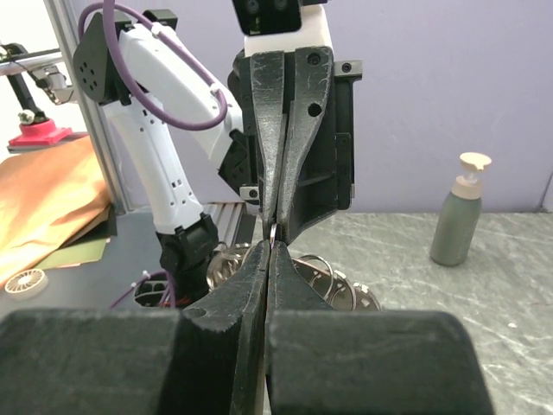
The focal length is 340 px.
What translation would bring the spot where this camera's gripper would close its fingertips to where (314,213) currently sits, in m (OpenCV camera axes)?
(0.024, -0.014, 0.053)

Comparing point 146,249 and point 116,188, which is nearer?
point 146,249

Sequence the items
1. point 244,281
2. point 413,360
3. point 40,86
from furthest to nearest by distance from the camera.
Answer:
point 40,86 → point 244,281 → point 413,360

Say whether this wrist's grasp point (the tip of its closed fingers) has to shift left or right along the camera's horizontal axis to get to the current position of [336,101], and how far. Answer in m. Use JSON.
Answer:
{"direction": "right", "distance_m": 0.039}

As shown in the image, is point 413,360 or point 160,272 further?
point 160,272

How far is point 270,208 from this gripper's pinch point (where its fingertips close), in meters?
0.019

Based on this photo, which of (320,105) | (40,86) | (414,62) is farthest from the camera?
(40,86)

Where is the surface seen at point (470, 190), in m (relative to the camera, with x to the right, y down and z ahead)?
(0.317, -0.026, 0.571)

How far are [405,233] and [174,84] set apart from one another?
1.856 ft

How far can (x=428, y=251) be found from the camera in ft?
2.234

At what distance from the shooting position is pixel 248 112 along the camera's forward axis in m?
0.217

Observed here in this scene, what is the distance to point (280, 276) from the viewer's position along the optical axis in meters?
0.101

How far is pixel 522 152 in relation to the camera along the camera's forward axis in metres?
0.757

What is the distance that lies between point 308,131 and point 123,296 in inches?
21.28

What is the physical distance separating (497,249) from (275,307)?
74.2 centimetres

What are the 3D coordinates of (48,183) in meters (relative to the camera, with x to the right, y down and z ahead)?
(-0.559, -0.053, 0.803)

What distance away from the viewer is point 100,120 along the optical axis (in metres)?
0.723

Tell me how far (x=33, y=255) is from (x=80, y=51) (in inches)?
18.55

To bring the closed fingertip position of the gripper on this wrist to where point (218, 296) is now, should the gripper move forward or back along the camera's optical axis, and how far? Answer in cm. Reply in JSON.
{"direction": "back", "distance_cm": 6.3}

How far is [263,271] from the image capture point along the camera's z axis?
0.106 m

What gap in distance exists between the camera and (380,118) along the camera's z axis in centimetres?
72.4

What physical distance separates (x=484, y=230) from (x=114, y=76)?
75.0 cm

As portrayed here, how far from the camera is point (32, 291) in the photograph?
599mm

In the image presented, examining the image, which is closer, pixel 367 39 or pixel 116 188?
pixel 367 39

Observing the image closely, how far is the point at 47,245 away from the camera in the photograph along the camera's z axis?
700 mm

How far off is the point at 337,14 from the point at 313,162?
1.744 ft

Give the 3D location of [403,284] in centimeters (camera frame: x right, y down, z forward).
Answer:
(21.6, 14.0, 60.5)
